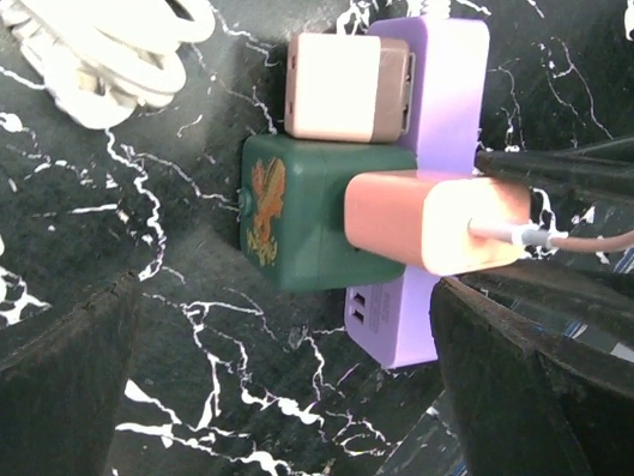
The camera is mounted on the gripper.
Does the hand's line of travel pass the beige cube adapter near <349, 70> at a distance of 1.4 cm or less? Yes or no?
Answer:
No.
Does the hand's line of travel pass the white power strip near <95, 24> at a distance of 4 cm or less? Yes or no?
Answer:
No.
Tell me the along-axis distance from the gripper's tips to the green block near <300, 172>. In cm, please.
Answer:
The axial distance from the jaws to the green block is 5.0 cm.
